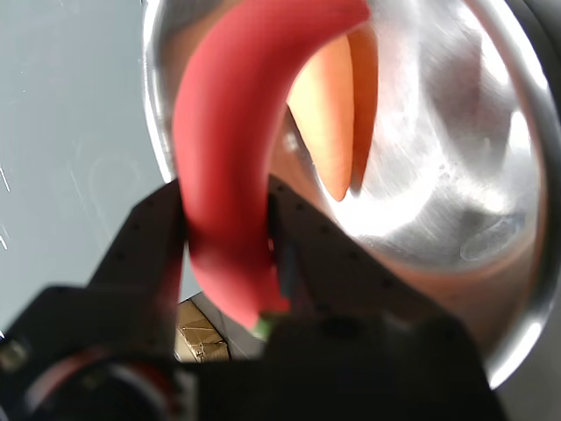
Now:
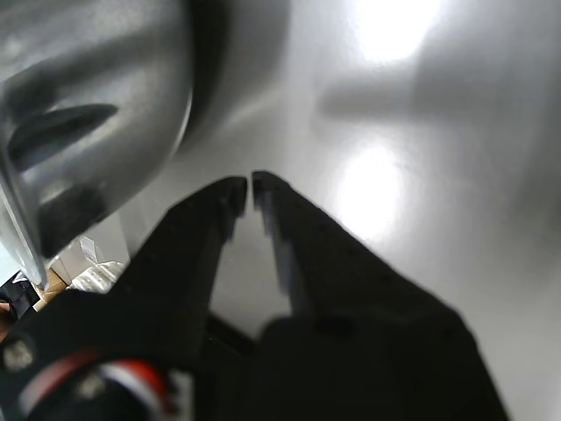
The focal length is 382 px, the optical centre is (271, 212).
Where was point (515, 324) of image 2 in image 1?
out of view
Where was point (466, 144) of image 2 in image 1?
out of view
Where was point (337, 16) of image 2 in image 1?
out of view
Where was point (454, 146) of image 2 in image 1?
out of view
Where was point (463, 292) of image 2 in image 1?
out of view
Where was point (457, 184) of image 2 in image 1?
out of view
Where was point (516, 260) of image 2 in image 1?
out of view
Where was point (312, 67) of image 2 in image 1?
out of view
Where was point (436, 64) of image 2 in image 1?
out of view
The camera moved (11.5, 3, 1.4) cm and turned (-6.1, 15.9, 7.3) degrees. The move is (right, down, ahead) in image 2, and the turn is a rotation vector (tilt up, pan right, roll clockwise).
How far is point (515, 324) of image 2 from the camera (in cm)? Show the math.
Same point in image 1: out of view, so can't triangulate
Depth ≈ 13.5 cm
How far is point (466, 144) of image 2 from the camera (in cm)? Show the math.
Same point in image 1: out of view, so can't triangulate
Depth ≈ 11.0 cm
